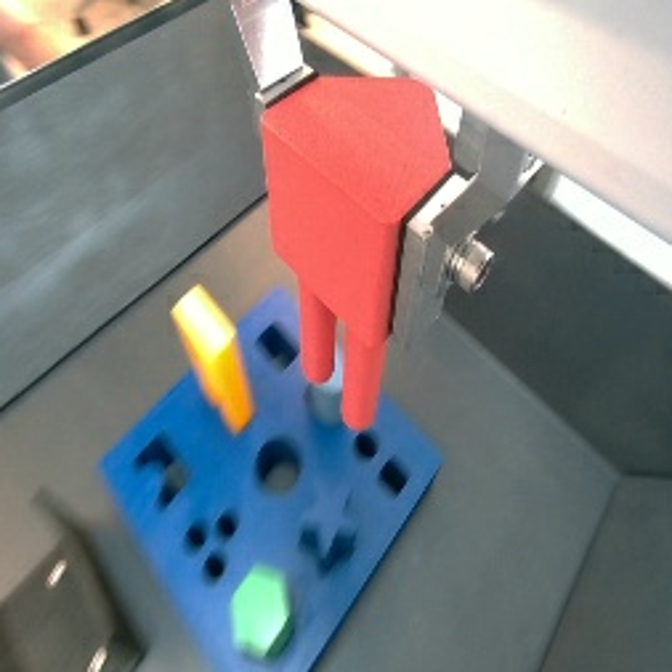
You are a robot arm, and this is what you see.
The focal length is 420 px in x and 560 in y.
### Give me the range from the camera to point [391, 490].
16.4 inches

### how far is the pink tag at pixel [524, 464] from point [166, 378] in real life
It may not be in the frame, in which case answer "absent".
absent

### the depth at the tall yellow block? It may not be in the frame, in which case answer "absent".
12.4 inches

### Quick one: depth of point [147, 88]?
20.5 inches

